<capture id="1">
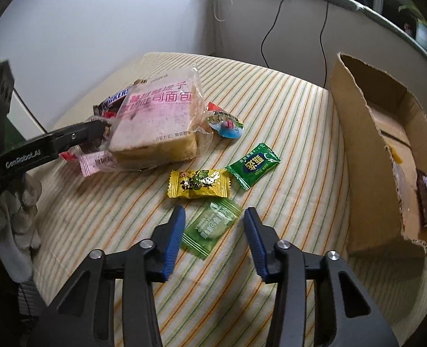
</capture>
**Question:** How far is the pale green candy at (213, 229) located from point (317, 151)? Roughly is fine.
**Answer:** Approximately 123 mm.

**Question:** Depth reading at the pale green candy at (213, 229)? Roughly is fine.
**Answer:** Approximately 118 mm.

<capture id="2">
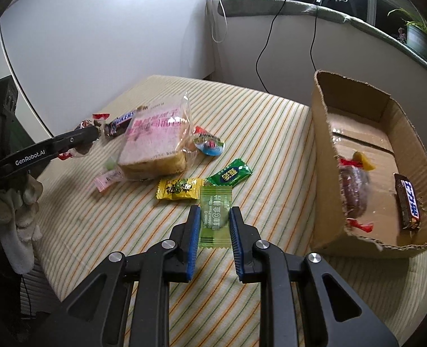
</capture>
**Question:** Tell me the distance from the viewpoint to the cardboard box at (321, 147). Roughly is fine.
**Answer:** Approximately 158 mm.

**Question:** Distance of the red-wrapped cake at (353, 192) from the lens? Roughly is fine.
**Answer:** Approximately 115 mm.

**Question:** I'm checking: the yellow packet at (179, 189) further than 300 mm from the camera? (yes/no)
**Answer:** No.

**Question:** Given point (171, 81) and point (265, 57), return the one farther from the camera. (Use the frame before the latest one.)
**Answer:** Point (265, 57).

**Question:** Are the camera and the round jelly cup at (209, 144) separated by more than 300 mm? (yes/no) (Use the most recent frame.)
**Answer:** No.

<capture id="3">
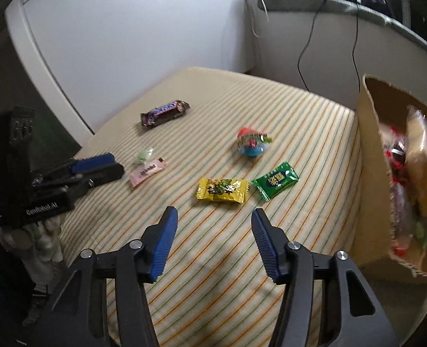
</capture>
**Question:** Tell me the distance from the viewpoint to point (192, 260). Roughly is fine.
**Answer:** Approximately 137 mm.

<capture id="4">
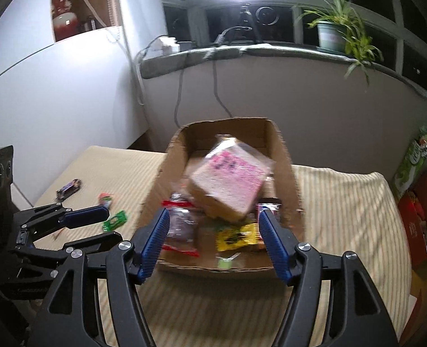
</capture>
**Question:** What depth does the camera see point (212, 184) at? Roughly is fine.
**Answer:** Approximately 204 mm.

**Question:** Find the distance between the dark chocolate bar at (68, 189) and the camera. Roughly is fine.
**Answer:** Approximately 305 mm.

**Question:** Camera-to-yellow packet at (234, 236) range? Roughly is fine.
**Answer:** Approximately 189 mm.

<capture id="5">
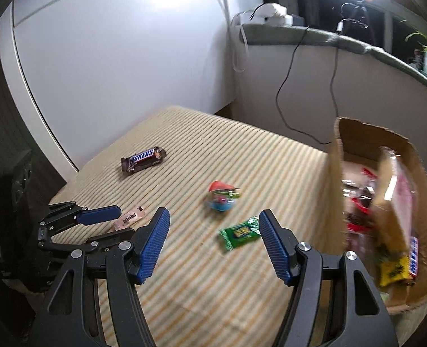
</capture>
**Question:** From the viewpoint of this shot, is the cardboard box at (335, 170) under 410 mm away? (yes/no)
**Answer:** Yes.

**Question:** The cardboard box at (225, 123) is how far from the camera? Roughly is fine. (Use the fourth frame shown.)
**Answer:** Approximately 319 mm.

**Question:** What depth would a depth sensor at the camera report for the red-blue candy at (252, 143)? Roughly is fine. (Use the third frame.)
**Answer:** Approximately 176 mm.

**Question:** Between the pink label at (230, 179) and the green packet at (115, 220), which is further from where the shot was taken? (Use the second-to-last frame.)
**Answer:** The green packet.

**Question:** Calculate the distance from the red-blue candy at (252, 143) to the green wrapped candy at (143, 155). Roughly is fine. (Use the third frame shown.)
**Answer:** Approximately 147 mm.

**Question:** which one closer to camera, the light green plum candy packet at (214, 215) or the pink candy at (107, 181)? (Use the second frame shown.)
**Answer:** The light green plum candy packet.

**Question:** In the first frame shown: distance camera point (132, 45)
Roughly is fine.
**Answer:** Approximately 296 mm.

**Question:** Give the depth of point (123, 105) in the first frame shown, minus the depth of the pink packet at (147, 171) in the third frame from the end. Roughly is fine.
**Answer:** -46 mm.

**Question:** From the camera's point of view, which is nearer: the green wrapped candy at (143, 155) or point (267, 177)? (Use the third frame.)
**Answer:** Point (267, 177).

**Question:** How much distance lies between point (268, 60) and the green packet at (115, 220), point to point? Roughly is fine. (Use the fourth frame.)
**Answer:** Approximately 551 mm.

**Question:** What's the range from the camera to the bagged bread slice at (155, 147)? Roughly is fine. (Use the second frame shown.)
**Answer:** Approximately 180 mm.

